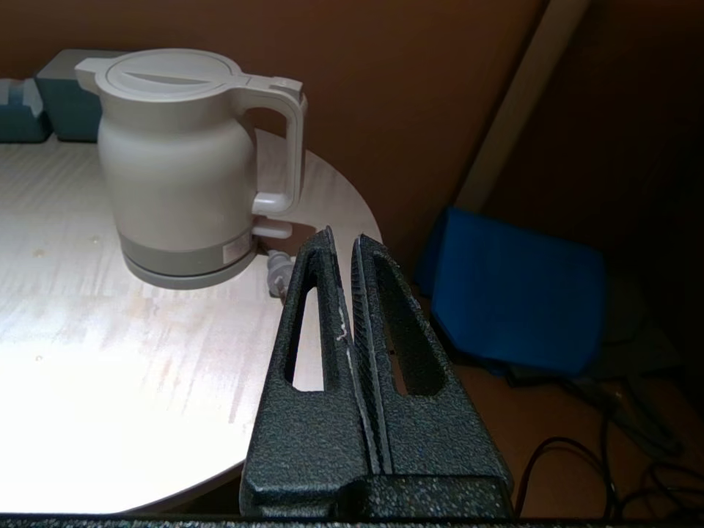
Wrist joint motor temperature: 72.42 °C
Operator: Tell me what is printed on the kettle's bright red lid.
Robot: The kettle's lid is white, not red.
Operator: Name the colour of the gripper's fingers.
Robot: Black
Operator: how far between the spot seen at 518,290 and the spot at pixel 198,129
Robot: 59.7 cm
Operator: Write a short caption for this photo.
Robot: A robot gripper near a kettle on a table
Operator: From this vantage point, how far off is the spot seen at 518,290?
Robot: 78.4 cm
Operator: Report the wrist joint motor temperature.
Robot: 72.42 °C
